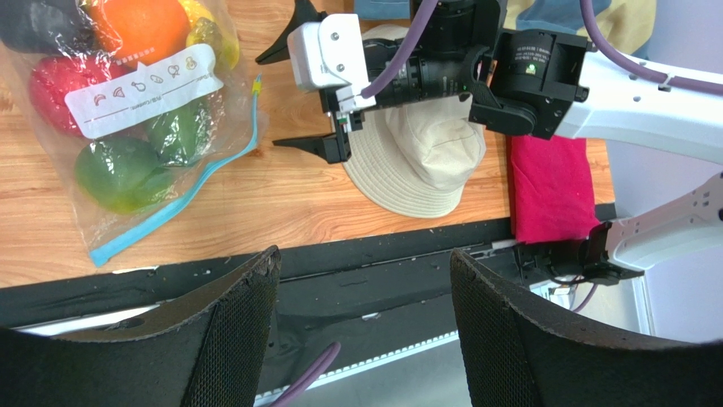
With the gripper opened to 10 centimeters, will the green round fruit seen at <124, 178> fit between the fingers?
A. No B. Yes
B.
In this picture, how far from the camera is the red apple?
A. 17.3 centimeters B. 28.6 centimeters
B.
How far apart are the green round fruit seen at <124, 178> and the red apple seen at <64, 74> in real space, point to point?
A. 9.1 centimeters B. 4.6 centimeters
A.
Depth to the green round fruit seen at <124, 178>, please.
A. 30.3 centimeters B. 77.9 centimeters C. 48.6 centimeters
A.
